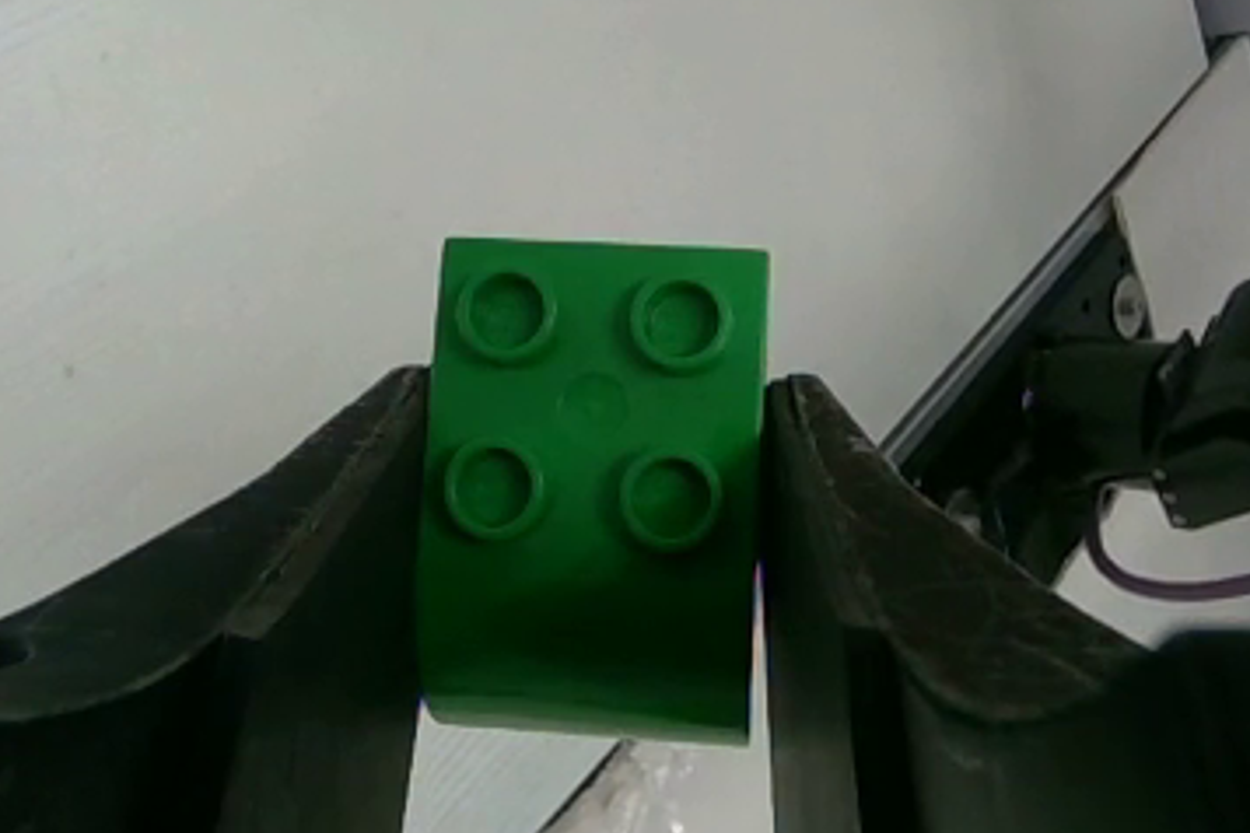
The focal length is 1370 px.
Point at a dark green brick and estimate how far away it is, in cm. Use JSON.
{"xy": [593, 519], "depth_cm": 12.7}
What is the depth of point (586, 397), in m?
0.128
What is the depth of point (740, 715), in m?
0.124
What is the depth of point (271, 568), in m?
0.091
